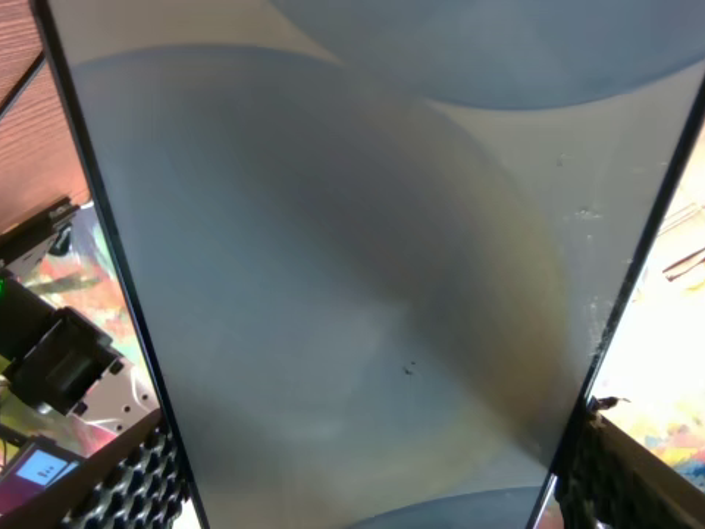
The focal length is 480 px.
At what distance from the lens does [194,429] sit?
8.8 centimetres

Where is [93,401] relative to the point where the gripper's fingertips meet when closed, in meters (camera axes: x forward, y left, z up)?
(0.336, 0.235, -0.091)

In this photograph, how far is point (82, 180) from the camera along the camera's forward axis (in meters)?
0.551

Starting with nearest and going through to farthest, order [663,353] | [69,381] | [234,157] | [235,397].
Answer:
1. [234,157]
2. [235,397]
3. [69,381]
4. [663,353]

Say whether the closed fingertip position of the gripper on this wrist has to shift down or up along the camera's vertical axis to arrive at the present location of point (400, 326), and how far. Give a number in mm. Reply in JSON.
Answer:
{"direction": "up", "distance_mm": 24}

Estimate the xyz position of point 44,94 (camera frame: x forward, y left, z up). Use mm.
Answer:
(335, 218, 120)

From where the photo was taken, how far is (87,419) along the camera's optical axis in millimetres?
428

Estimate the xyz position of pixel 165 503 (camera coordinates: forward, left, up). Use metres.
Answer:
(0.085, 0.034, -0.043)

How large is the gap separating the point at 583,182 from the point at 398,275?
0.028 metres

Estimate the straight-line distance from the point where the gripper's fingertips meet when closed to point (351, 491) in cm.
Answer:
1.3

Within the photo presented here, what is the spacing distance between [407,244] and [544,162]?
21 millimetres

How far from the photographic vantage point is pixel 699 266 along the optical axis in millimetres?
907

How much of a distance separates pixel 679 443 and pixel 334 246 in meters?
1.376

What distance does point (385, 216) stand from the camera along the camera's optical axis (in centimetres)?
6.5

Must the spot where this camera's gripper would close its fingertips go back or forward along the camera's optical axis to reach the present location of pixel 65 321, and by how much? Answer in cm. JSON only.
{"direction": "forward", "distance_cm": 34.2}

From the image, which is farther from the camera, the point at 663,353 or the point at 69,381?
the point at 663,353

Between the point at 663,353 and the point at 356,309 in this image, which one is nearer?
the point at 356,309

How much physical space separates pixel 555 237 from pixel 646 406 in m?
1.263

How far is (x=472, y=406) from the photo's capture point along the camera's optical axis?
0.279 feet

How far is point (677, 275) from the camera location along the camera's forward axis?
0.927m

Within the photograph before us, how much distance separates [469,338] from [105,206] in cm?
5.7

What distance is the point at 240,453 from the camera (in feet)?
0.301

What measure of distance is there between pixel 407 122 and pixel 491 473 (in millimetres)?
73

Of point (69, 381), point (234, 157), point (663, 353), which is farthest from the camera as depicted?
point (663, 353)

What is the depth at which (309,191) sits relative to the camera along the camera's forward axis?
6.3 centimetres

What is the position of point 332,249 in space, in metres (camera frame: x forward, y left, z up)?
(0.068, 0.003, 0.002)
